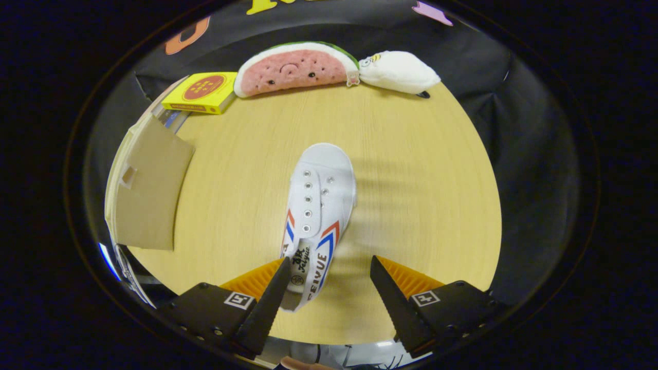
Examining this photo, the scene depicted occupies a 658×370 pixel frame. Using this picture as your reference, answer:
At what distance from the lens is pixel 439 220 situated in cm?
22.2

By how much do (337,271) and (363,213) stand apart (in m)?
0.101

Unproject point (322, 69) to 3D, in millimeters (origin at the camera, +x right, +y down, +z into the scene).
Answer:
(-25, -298, 266)

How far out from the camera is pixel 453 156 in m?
0.268

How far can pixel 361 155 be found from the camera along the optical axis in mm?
265

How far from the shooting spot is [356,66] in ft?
0.902

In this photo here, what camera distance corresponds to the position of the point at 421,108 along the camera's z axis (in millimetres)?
318

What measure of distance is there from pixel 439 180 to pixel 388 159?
0.103 metres

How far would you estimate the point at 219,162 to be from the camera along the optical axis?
266mm

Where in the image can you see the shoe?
(318,215)

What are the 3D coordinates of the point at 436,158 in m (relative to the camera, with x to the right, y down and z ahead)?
(0.193, -0.067, 0.265)

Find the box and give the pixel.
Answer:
(146, 195)

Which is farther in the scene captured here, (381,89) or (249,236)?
(381,89)

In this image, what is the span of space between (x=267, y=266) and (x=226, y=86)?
49.5 centimetres

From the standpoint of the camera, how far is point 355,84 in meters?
0.324

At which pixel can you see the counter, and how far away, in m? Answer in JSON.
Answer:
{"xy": [410, 179], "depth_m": 0.248}

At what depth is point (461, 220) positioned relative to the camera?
0.221 meters

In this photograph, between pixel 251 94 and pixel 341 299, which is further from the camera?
pixel 251 94

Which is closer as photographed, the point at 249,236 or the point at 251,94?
the point at 249,236

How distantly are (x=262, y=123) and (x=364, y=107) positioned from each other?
0.217m
